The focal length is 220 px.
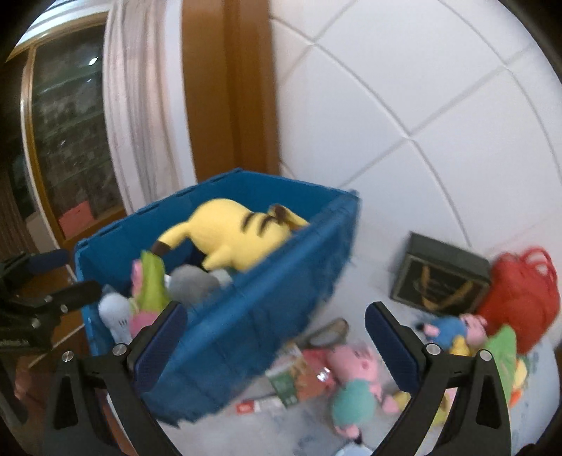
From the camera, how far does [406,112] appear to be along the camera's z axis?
43.2 cm

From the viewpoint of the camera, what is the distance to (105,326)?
256 millimetres

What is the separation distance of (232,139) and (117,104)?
0.902 meters

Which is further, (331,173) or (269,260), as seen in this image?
(331,173)

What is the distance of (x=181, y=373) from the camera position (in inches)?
7.50

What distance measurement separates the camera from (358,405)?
27.4cm

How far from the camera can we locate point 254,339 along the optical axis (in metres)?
0.282

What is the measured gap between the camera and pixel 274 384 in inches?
13.64

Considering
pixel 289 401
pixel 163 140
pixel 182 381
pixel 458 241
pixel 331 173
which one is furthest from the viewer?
pixel 163 140

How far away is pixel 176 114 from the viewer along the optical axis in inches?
43.59

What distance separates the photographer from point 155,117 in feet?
3.672

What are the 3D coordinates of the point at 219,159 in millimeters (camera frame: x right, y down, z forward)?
(-221, -310, 776)

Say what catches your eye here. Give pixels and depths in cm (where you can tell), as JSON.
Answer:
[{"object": "red bag", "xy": [520, 301]}, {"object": "blue plastic crate", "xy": [266, 292], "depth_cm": 26.5}, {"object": "yellow striped plush", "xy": [235, 231], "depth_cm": 37.8}]

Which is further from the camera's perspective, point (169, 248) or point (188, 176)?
point (188, 176)

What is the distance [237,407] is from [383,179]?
694 millimetres

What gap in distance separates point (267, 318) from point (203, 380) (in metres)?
0.126

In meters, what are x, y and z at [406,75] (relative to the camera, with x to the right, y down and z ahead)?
(0.346, -0.439, 0.372)

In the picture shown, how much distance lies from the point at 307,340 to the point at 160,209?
1.596 ft
